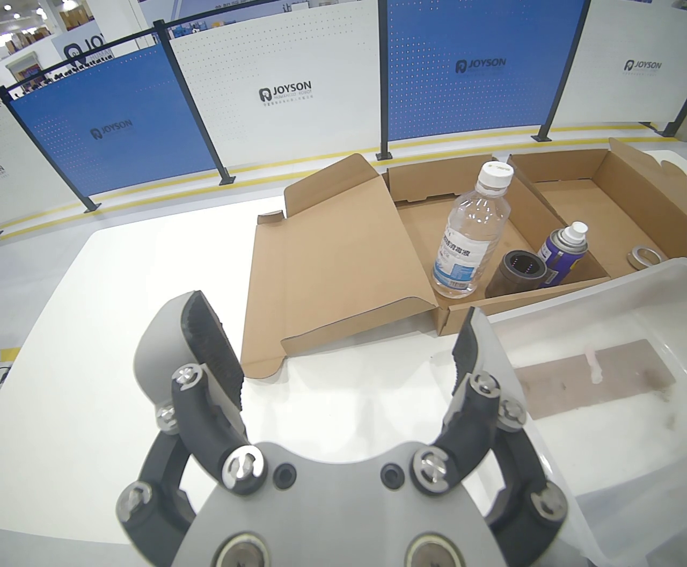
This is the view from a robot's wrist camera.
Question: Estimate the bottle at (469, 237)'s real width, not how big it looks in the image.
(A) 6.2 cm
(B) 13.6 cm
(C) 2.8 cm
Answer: (A) 6.2 cm

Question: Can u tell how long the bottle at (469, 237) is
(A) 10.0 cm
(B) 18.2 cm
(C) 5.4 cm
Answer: (B) 18.2 cm

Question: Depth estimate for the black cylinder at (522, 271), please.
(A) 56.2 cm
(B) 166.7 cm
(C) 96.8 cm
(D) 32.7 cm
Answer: (D) 32.7 cm

